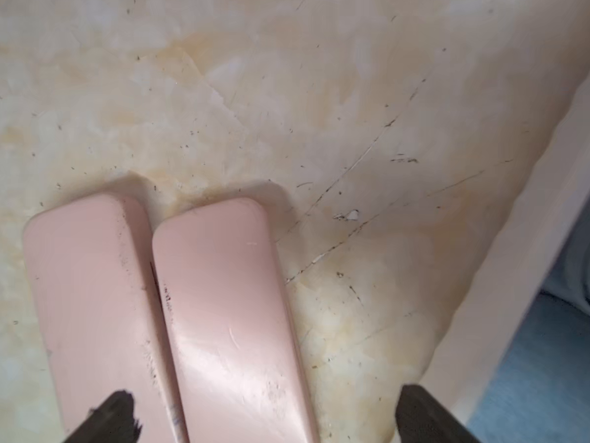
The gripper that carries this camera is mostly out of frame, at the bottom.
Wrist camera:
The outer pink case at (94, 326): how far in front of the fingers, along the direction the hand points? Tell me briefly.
Around 0.085 metres forward.
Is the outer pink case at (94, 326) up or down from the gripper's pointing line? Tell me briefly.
Shift down.
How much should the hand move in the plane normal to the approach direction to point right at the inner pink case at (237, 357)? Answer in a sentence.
It's 0.014 metres to the left and 0.053 metres down in the gripper's frame.
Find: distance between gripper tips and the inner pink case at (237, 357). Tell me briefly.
The inner pink case at (237, 357) is 0.092 metres away.
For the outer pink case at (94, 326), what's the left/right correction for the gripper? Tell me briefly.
Maybe 0.098 metres to the left.
